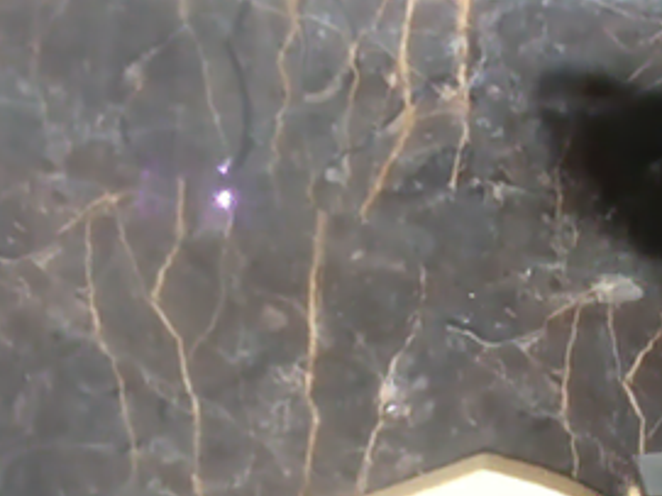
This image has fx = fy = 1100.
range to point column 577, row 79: 293 mm
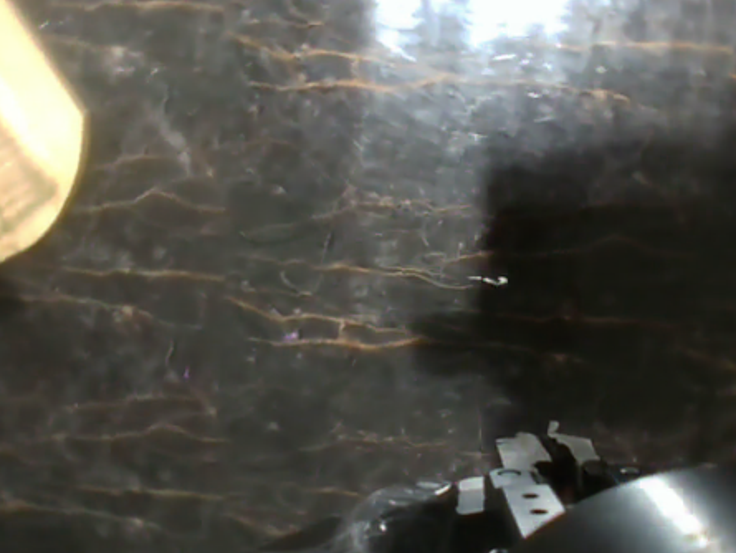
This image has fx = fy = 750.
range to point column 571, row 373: 424 mm
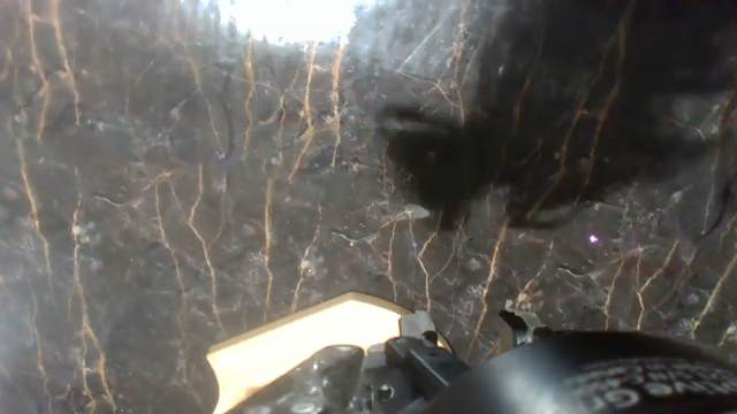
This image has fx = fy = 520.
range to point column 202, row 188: 318 mm
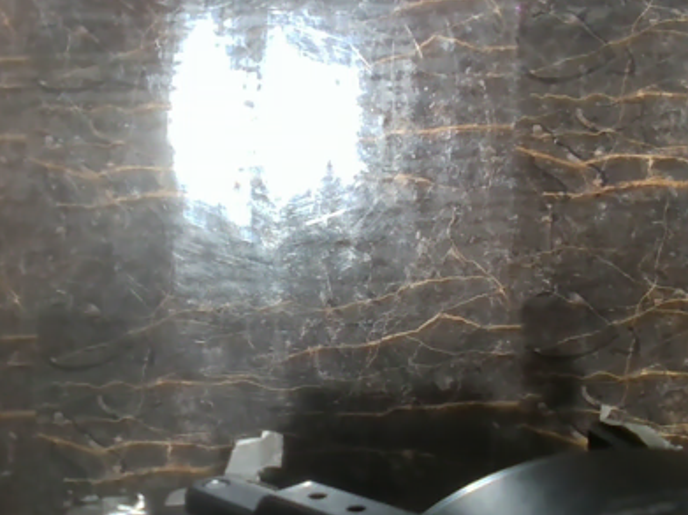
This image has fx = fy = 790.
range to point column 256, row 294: 422 mm
